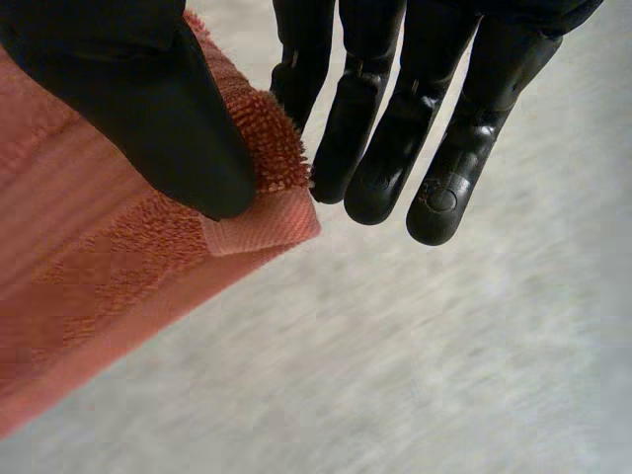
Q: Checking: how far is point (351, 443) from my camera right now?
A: roughly 58.9 cm
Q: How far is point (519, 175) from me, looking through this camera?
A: roughly 72.1 cm
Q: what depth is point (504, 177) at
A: roughly 71.2 cm
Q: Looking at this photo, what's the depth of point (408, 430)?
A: roughly 62.2 cm
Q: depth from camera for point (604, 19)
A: roughly 80.8 cm
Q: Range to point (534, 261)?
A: roughly 72.2 cm
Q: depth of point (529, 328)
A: roughly 71.1 cm
